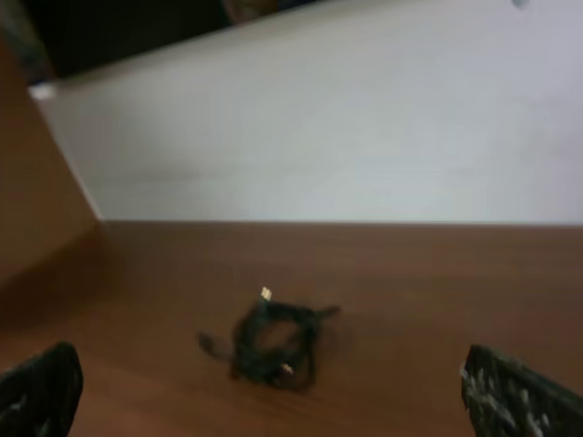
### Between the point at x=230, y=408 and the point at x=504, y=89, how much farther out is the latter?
~4.3 inches

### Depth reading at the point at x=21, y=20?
~37.1 inches

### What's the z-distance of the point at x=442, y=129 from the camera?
~24.8 inches

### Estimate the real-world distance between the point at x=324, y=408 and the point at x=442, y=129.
~17.6 inches

